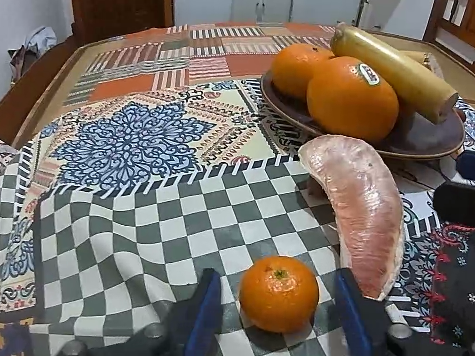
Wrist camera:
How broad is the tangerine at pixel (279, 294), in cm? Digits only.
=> 3.2
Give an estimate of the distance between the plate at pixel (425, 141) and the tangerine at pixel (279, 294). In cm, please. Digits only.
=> 19.2
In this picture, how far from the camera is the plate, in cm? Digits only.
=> 22.3
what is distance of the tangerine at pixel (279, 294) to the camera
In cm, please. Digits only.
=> 10.9
